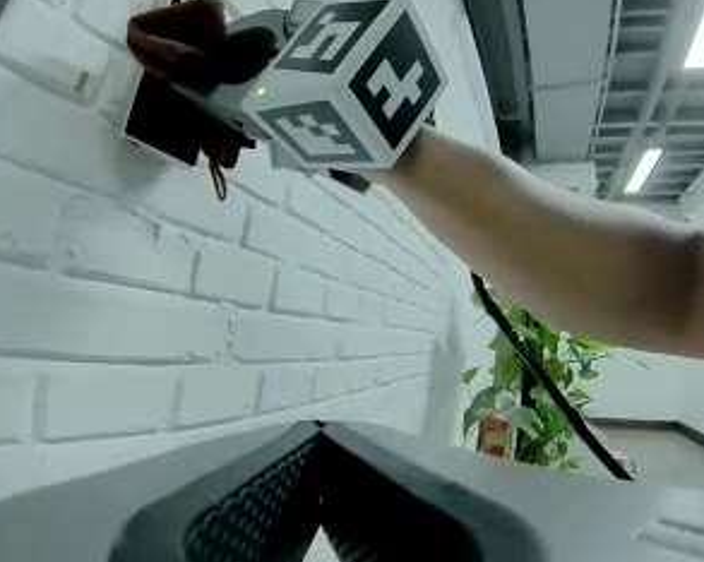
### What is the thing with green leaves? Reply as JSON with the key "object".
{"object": "plant"}

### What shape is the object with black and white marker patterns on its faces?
A cube

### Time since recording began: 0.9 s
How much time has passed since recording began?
0.9 s

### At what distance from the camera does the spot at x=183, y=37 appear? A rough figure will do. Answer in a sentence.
The spot at x=183, y=37 has a depth from the camera of 202 millimeters.

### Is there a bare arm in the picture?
Yes, there is.

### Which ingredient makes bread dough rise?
Yeast

